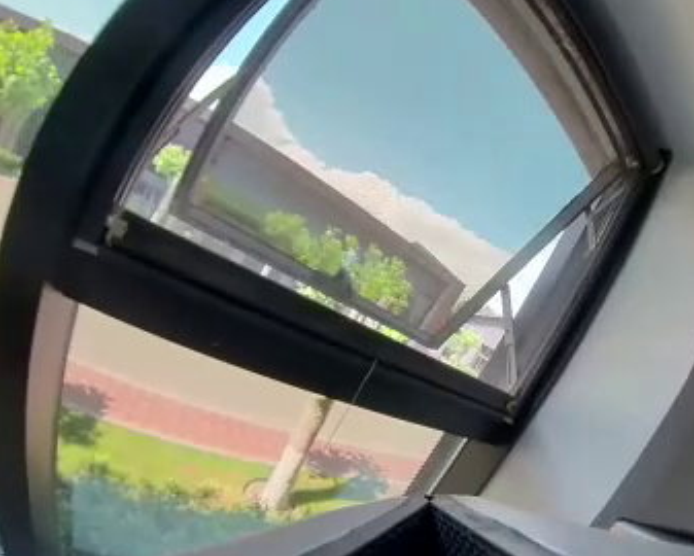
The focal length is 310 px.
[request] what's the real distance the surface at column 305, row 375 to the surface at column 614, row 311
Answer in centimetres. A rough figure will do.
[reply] My estimate is 67cm.
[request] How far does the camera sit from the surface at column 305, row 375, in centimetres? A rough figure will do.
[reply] Its depth is about 45cm.
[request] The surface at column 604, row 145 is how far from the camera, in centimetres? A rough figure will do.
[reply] 63cm, roughly.
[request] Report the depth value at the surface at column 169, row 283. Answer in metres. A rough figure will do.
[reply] That's 0.37m.
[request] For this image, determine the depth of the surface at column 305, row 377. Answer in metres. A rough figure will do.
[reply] Somewhere near 0.45m.
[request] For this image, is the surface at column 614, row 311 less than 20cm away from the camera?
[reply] No
